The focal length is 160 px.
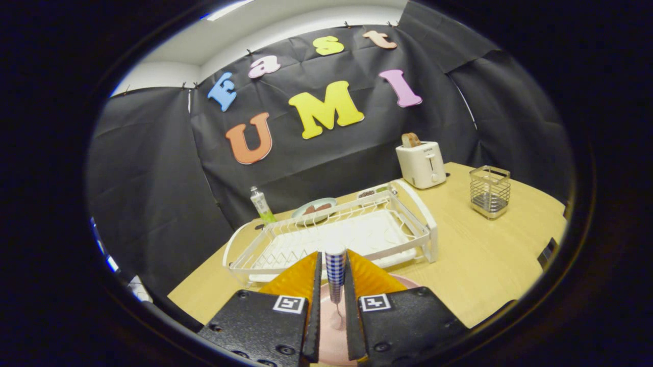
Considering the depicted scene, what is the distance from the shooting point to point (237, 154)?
33.66 inches

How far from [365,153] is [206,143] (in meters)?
1.030

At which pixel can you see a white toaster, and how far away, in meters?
(421,164), 0.495 meters

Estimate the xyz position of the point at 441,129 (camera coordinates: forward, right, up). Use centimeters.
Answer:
(74.1, 64.5, 39.3)

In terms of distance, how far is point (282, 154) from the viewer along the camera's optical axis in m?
0.850

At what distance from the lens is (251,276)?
27.6 cm

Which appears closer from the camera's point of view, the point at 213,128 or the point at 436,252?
the point at 436,252

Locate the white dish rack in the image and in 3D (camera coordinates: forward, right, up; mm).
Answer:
[429,227], at (214, 151, -70)

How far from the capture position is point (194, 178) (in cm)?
76.3

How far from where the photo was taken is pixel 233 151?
2.792 ft

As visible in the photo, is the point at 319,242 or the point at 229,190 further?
the point at 229,190

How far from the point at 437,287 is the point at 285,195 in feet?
2.816

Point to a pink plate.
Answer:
[403, 280]

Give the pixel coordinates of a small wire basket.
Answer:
(490,191)

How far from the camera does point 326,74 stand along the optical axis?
735mm

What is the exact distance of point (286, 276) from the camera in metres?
0.098

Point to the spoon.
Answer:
(335, 273)

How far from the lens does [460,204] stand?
1.091 ft

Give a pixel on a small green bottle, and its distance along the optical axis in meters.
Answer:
(261, 204), 0.615 meters

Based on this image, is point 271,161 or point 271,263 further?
point 271,161

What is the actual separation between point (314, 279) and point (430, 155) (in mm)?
542

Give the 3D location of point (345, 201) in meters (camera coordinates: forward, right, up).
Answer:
(0.695, 0.061, -0.067)

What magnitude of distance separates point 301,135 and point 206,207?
77.1 cm
